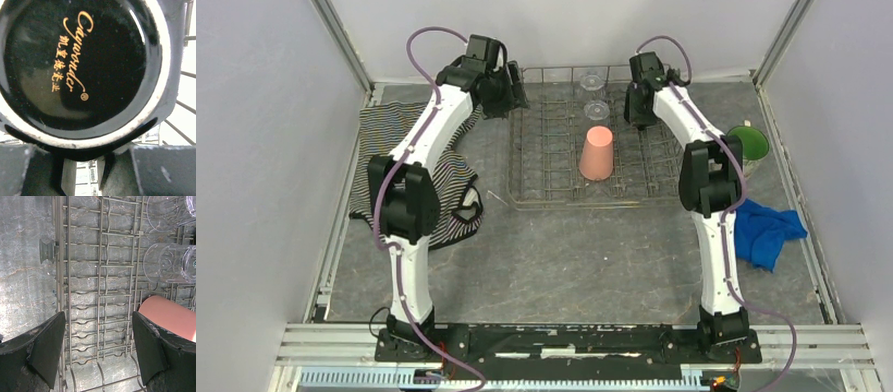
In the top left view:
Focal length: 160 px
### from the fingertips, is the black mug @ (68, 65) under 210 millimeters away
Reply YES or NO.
YES

